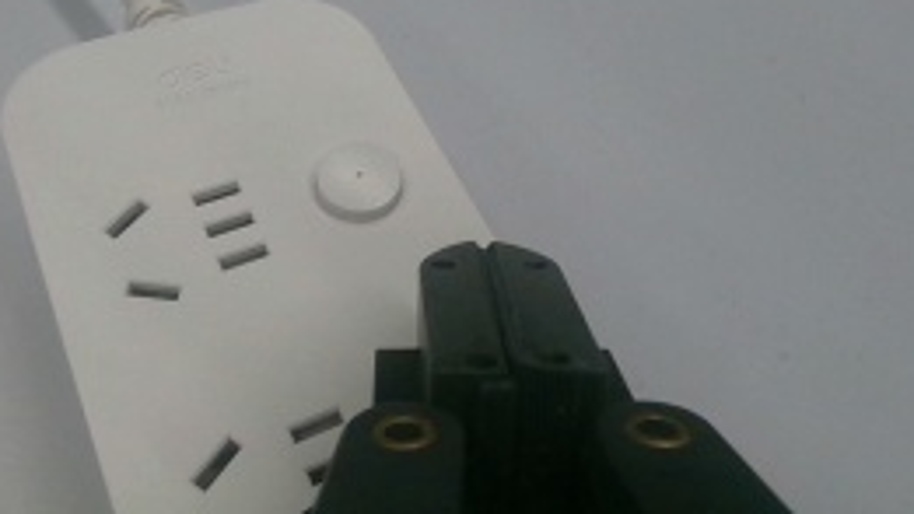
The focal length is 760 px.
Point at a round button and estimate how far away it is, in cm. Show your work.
Pixel: (358, 176)
Edge pixels: (316, 183), (400, 183)
Apparent span = 400 - 316 = 84 px
True span: about 1.4 cm
Distance from the camera = focal length * true span / apparent span = 760 * 1.4 / 84 = 12.7 cm
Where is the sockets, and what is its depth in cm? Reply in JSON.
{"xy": [183, 243], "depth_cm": 11.8}
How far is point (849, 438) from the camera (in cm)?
14.9
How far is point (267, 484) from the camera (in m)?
0.10
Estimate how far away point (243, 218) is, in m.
0.12
